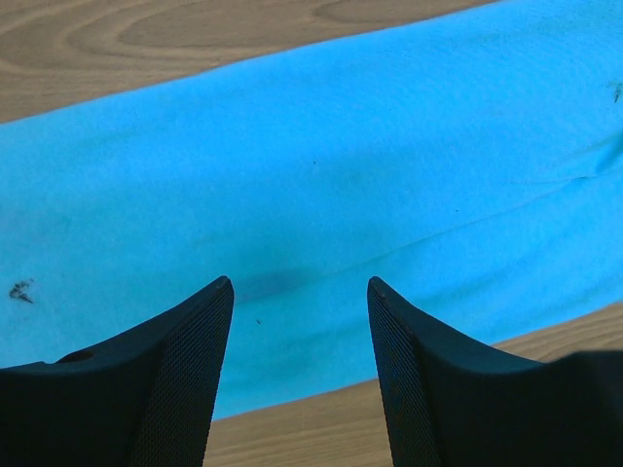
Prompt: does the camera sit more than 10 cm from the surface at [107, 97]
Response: Yes.

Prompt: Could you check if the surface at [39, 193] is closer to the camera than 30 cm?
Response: Yes.

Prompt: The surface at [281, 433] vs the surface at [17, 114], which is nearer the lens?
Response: The surface at [17, 114].

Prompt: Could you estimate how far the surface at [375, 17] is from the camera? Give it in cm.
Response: Around 19.2 cm.

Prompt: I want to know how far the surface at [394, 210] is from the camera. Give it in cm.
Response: Around 20.2 cm.

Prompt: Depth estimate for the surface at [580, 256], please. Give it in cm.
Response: Around 22.0 cm.

